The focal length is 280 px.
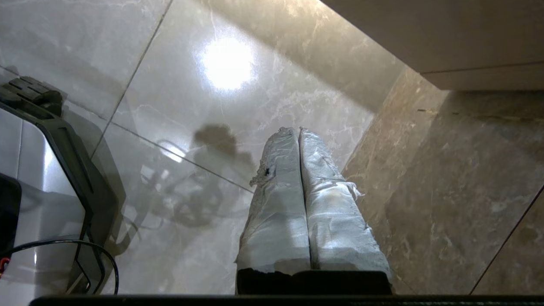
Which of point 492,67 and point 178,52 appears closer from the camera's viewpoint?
point 492,67

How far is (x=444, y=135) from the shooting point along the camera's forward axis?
1.660ft

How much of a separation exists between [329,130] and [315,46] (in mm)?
218

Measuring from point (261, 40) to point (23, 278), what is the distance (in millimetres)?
642

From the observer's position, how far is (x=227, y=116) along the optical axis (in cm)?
69.6

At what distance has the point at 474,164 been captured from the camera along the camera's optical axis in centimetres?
41.7

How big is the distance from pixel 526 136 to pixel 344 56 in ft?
1.468

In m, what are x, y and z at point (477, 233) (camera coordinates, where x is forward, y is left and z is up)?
(0.360, -0.270, -0.106)

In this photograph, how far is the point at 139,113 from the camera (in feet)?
2.156

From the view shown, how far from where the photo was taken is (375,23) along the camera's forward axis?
449 mm

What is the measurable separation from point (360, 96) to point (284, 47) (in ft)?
0.782

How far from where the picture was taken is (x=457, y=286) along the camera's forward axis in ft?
1.142

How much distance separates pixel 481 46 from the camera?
362 millimetres

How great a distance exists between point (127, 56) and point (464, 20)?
0.636 meters

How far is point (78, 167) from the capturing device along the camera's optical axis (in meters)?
0.461

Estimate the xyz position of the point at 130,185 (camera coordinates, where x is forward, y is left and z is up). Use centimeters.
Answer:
(68.7, 35.0, -8.1)

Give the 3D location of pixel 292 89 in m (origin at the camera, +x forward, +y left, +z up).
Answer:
(0.711, -0.052, 0.162)

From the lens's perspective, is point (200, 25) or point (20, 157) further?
point (200, 25)

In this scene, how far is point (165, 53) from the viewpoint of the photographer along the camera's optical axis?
642 millimetres

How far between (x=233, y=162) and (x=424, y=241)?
459 mm
